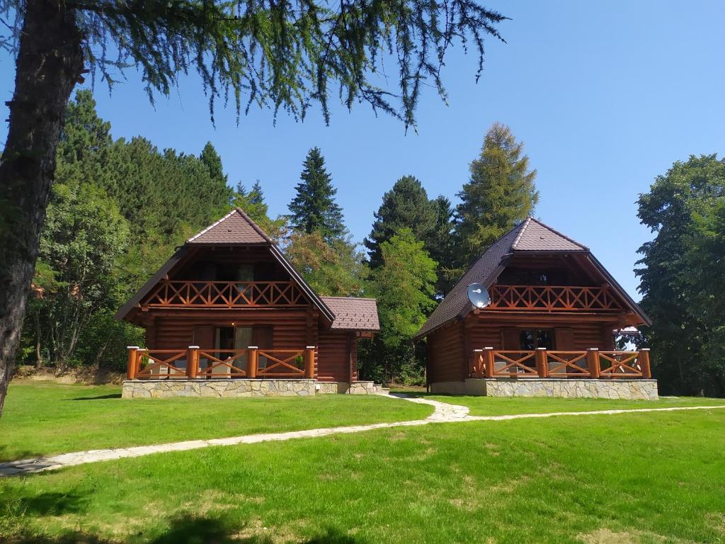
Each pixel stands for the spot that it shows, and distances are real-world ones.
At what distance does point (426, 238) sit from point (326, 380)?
83.6ft

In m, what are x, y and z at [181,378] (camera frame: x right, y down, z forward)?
(-5.84, 3.44, 16.08)

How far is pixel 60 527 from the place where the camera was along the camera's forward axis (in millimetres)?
4594

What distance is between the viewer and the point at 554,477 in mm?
6770

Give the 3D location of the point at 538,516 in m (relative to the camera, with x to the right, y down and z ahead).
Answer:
(1.95, 2.70, 5.51)

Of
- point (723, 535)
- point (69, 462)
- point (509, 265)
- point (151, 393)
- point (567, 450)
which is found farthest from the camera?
point (509, 265)

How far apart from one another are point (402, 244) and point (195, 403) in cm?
2222

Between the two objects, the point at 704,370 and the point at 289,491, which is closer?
the point at 289,491

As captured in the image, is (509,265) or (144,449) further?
(509,265)

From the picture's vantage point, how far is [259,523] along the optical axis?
5004 millimetres

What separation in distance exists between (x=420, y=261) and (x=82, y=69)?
29041 mm

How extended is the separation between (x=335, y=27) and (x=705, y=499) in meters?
6.93

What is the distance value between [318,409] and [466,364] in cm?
891

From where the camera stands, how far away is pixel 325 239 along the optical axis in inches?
1564

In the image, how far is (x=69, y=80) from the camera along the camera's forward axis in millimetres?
4195

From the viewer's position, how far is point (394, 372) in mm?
33406

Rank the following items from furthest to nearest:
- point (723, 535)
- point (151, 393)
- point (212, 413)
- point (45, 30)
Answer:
point (151, 393) > point (212, 413) > point (723, 535) > point (45, 30)

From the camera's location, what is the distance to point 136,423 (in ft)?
31.4

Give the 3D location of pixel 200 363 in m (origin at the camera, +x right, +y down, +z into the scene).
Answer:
(-5.88, 3.29, 18.03)

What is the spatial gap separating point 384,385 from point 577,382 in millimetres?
16866

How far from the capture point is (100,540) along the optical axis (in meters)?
4.46

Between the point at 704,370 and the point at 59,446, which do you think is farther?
the point at 704,370

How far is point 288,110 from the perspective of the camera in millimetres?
5492
